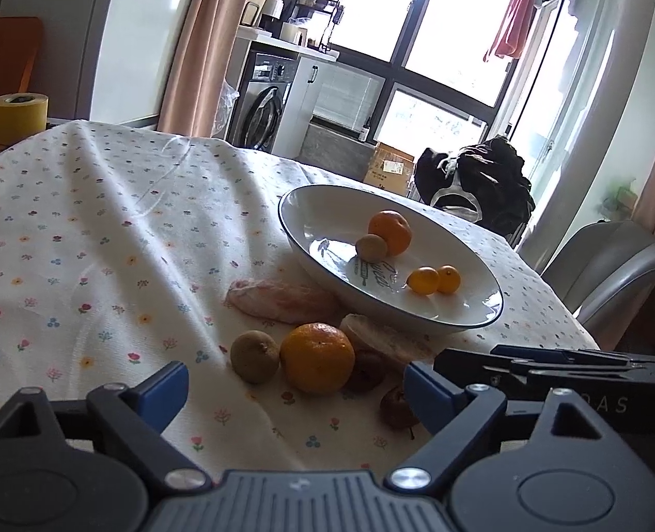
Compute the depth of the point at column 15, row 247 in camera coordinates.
~19.8 cm
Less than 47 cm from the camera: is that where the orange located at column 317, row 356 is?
yep
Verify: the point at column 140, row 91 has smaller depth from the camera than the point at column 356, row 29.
yep
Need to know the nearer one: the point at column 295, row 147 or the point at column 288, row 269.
the point at column 288, row 269
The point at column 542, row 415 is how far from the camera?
~7.7 cm
